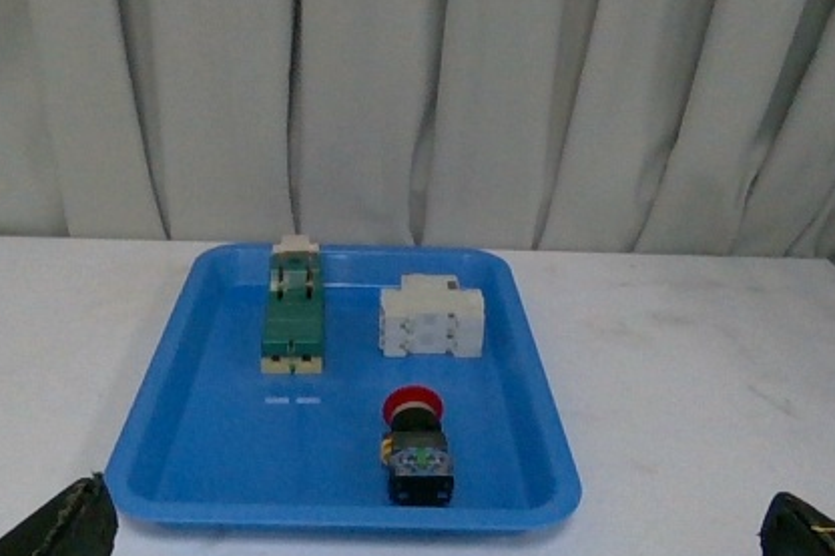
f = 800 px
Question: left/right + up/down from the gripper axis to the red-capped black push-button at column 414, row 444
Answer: Right: 3 cm, down: 22 cm.

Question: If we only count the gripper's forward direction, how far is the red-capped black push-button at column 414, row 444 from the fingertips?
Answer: Approx. 28 cm.

